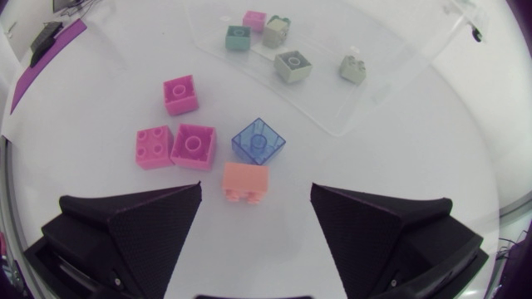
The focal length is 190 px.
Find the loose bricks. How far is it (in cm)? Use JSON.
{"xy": [192, 146], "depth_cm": 15.0}
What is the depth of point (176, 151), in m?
0.141
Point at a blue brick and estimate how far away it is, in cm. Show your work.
Pixel: (258, 141)
Opposite edges: (243, 129), (271, 158)
Span in the image = sqrt((271 - 243)**2 + (158 - 129)**2) = 40 px
Physical span ~ 3.2 cm
Distance from the camera = focal length * physical span / span in the image = 190 * 3.2 / 40 = 15.2 cm
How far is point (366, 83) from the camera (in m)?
0.235
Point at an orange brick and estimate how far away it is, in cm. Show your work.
Pixel: (245, 178)
Opposite edges: (222, 180), (267, 186)
Span in the image = sqrt((267 - 222)**2 + (186 - 180)**2) = 45 px
Physical span ~ 3.1 cm
Distance from the camera = focal length * physical span / span in the image = 190 * 3.1 / 45 = 13.1 cm
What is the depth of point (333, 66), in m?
0.241
